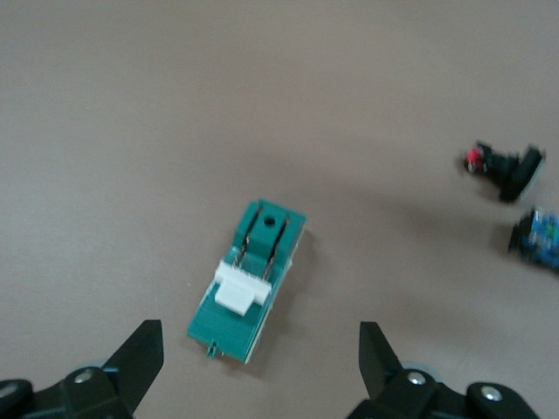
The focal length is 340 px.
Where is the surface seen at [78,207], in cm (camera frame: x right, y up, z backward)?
(-18.0, 0.5, -29.6)

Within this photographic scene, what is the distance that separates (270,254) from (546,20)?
0.562 m

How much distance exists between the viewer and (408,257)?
29.3cm

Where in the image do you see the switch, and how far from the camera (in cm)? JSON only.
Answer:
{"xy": [253, 292], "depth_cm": 22.0}

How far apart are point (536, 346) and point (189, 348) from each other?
266 millimetres

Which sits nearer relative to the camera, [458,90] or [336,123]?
[336,123]

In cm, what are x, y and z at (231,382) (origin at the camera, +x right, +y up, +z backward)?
(-3.6, -11.9, -23.5)

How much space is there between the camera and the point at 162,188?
311mm

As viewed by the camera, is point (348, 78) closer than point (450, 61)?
Yes

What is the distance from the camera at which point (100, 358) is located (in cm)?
23.8

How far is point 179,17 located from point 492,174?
0.422 m

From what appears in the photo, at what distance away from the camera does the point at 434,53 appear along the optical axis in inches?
17.25

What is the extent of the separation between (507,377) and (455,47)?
15.82 inches

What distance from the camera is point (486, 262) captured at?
0.970 feet

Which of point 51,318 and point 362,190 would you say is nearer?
point 51,318

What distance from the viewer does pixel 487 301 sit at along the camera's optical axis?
0.278 metres

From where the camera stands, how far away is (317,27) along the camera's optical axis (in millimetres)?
449

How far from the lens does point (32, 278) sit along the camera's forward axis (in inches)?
10.36
